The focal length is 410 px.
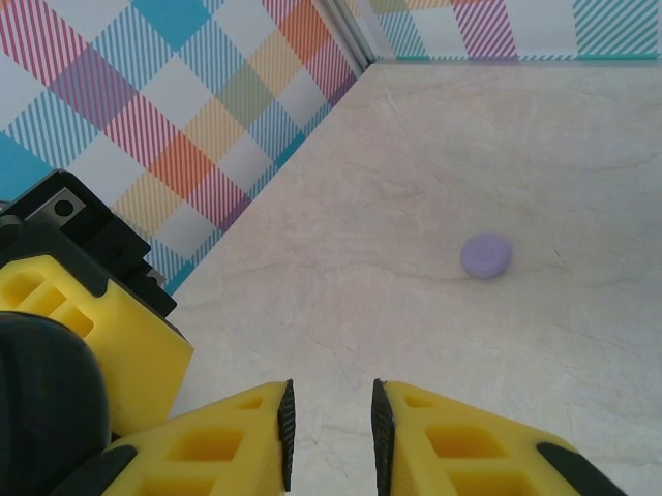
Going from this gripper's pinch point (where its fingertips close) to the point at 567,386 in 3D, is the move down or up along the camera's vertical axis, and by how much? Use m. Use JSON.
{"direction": "down", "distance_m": 0.077}

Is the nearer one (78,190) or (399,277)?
(78,190)

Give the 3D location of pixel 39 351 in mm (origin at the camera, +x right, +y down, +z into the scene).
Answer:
(-44, 16, 62)

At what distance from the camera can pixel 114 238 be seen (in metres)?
0.16

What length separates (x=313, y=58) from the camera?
2.629 ft

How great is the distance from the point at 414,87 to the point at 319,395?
0.52 metres

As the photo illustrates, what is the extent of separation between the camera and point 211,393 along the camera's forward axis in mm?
541

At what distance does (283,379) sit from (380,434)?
1.387 ft

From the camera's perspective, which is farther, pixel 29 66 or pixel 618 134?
pixel 29 66

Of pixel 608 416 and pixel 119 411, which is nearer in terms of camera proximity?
pixel 119 411

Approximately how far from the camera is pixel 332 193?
63.8 cm

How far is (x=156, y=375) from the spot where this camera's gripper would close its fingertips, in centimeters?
4.4

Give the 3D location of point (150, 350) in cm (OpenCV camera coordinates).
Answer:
(-4.4, 2.6, 10.2)

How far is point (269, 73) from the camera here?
0.76 m

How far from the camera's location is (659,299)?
1.075ft

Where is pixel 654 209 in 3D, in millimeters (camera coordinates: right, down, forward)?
(300, -37, 368)

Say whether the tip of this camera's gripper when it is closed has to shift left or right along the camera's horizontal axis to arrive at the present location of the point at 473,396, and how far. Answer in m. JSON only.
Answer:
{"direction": "right", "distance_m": 0.130}

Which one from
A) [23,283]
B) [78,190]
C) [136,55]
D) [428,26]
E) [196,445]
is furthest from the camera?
[428,26]

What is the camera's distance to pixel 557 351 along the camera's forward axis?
1.137 feet

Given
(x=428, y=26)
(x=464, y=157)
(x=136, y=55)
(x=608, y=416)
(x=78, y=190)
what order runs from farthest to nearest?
(x=428, y=26)
(x=136, y=55)
(x=464, y=157)
(x=608, y=416)
(x=78, y=190)

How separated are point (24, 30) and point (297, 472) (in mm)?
652

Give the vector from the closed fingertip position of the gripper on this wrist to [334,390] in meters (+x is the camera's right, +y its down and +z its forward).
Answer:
(0.008, 0.118, 0.350)

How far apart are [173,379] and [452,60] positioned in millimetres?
725

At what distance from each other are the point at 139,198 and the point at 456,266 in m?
0.54

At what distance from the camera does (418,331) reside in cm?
42.8

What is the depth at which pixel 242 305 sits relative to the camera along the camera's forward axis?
60.7cm

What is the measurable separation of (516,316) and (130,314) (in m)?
0.36
